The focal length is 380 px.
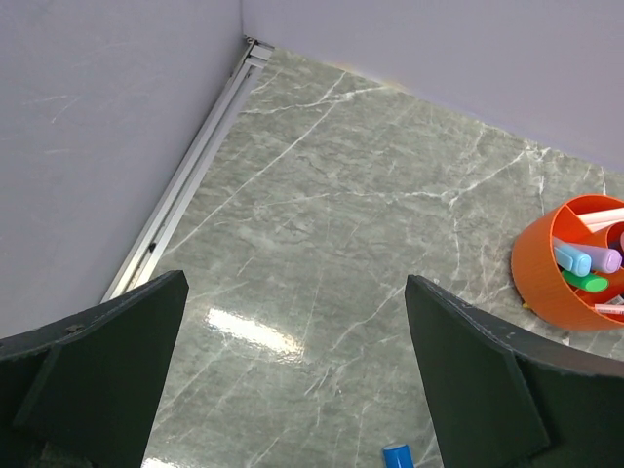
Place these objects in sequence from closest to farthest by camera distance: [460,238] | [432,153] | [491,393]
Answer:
[491,393] → [460,238] → [432,153]

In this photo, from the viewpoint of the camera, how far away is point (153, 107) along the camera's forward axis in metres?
0.421

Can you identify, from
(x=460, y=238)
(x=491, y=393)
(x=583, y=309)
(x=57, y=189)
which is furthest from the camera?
(x=460, y=238)

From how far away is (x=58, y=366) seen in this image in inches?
2.96

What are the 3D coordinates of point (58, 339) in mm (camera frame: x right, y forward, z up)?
(-53, 80, -22)

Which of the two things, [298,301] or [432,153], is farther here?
[432,153]

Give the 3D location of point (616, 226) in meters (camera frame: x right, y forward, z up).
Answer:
(0.320, 0.394, 0.010)

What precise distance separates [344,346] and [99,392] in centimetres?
36.8

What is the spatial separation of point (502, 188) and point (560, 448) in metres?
0.542

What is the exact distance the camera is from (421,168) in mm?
535

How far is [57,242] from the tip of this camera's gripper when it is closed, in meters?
0.298

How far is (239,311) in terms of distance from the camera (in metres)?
0.436

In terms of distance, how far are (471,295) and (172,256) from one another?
369 mm

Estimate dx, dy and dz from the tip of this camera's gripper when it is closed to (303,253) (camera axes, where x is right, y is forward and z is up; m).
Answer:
(-0.003, 0.321, -0.003)

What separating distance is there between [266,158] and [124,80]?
0.199 m

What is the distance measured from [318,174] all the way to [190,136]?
19.0 cm

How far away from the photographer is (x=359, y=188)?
1.678 feet

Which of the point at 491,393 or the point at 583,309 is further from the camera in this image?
the point at 583,309

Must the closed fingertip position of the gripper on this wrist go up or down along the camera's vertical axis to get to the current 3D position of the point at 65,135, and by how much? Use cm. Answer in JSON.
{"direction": "up", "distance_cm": 10.0}

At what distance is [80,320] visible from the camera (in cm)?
9.4

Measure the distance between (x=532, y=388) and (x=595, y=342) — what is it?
0.529m

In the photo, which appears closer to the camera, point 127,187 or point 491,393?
point 491,393

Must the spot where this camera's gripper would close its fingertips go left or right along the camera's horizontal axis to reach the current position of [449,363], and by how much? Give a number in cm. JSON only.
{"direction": "right", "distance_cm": 4.3}

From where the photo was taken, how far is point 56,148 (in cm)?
30.3

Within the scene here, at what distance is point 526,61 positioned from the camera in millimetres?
485

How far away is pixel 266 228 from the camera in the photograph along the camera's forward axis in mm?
475

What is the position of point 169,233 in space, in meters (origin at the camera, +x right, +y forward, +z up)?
(-0.171, 0.459, 0.004)
